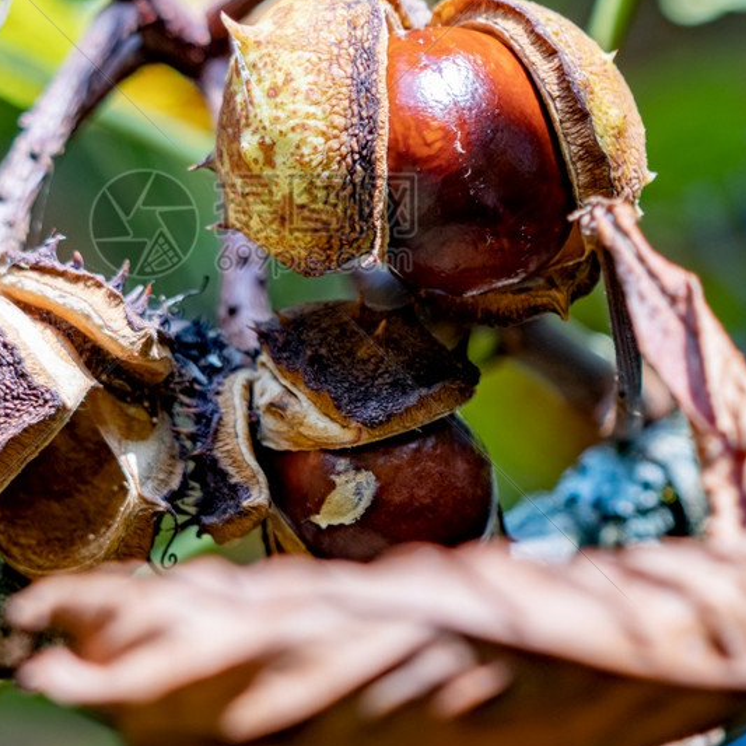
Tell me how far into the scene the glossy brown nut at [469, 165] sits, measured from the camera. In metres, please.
0.214 metres
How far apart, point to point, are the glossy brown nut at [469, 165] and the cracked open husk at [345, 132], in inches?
0.6 inches
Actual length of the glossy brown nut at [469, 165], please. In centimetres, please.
3.1 centimetres
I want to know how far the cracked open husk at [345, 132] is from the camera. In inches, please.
8.4 inches
